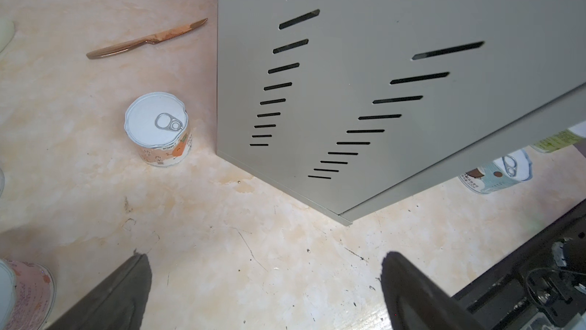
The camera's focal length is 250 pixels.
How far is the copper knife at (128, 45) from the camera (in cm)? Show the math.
Actual size ≈ 20.1 cm
Edges: (88, 57), (202, 24)
Apparent size = sqrt((202 - 88)^2 + (57 - 24)^2) = 119 px
Depth = focal length * actual size / apparent size = 250 * 20.1 / 119 = 42.2 cm
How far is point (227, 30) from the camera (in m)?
0.176
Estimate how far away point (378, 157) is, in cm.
20.7
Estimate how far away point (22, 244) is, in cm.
27.4
